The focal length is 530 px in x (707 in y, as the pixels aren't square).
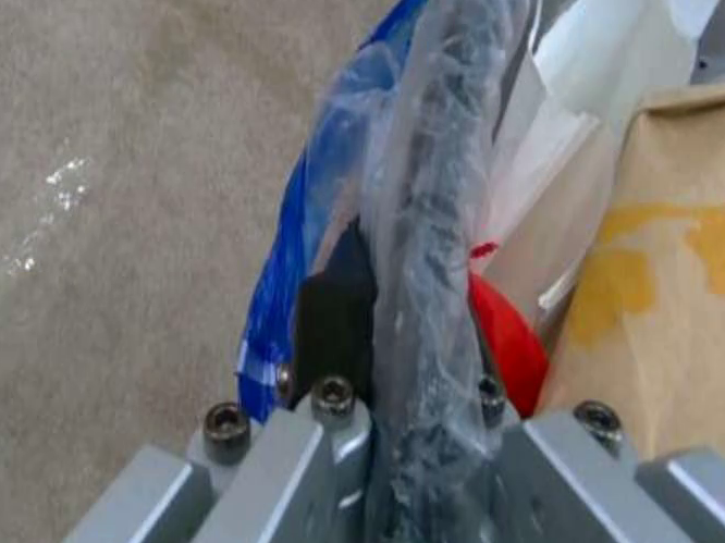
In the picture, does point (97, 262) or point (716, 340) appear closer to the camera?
point (716, 340)

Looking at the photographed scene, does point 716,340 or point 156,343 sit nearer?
point 716,340

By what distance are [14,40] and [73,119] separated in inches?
3.46

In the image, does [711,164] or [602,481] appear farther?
[711,164]

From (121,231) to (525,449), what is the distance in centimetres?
48.8

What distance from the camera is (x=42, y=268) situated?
17.71 inches

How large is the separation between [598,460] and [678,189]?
0.06m

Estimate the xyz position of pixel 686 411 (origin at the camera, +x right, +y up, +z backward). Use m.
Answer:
(0.060, -0.020, -0.103)

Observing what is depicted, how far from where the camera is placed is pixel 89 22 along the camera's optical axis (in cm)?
56.0

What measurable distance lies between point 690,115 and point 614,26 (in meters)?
0.03

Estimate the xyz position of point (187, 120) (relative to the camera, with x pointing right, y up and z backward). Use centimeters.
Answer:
(-19.3, 12.5, -57.5)

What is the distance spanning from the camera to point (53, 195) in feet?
1.56

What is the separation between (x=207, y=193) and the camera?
0.56 meters

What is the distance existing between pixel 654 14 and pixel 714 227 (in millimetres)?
50

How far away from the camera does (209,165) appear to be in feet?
1.86

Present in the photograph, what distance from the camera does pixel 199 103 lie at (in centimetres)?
59.0

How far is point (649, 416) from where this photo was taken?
103 mm

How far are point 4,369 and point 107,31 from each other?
304mm

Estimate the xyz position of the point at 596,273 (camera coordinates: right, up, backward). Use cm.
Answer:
(5.0, 0.0, -11.9)

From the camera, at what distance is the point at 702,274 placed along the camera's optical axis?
4.34 inches

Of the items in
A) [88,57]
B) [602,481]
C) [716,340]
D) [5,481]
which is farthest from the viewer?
[88,57]

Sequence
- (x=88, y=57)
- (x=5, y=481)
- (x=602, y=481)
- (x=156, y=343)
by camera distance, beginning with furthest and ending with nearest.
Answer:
(x=88, y=57) → (x=156, y=343) → (x=5, y=481) → (x=602, y=481)

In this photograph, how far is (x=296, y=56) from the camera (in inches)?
27.08
